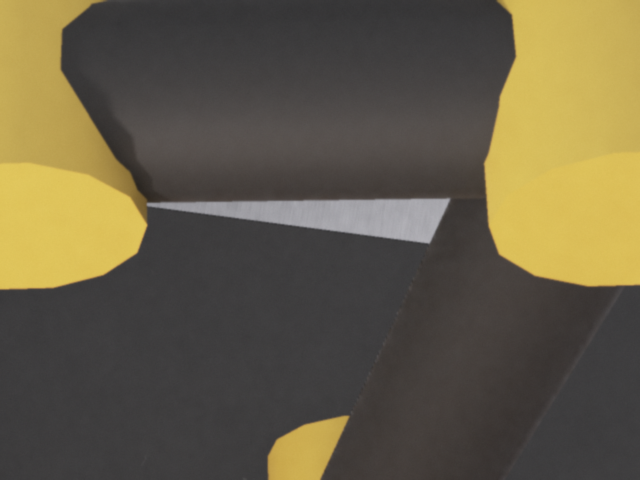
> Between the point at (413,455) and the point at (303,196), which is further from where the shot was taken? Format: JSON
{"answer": "point at (413,455)"}
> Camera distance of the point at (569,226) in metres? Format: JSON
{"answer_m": 0.981}
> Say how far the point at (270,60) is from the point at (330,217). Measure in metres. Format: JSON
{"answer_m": 1.512}
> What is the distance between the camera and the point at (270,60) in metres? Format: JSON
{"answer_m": 1.001}
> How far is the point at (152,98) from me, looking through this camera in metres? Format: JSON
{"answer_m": 1.012}
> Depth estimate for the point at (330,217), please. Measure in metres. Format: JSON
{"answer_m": 2.512}
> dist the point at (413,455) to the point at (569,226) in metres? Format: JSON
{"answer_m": 0.271}
